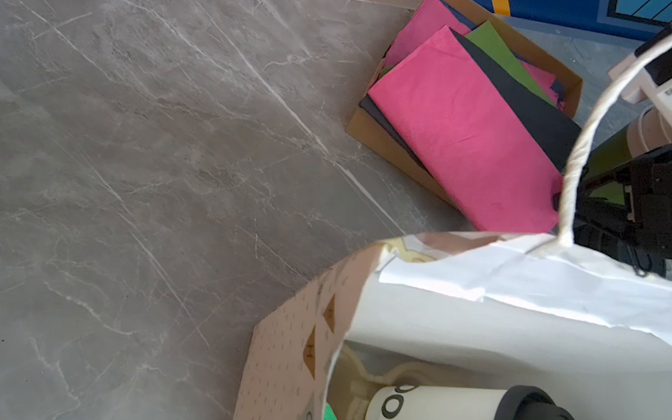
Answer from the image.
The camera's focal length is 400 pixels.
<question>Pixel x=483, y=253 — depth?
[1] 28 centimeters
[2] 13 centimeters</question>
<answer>2</answer>
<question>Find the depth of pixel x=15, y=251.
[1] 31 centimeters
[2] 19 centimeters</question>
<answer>1</answer>
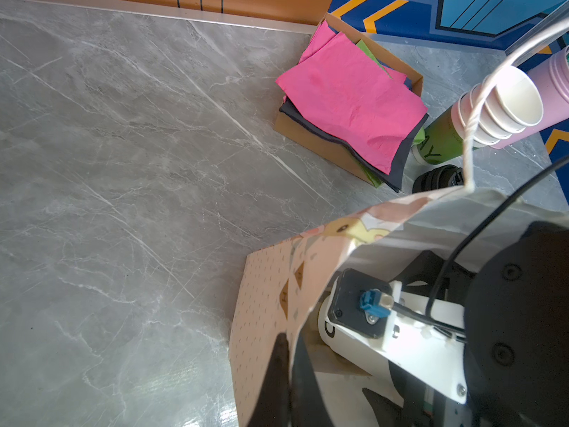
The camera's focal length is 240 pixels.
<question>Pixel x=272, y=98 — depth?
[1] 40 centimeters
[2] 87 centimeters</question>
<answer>1</answer>
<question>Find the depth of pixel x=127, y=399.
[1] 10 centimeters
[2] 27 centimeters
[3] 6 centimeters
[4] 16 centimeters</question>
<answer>2</answer>
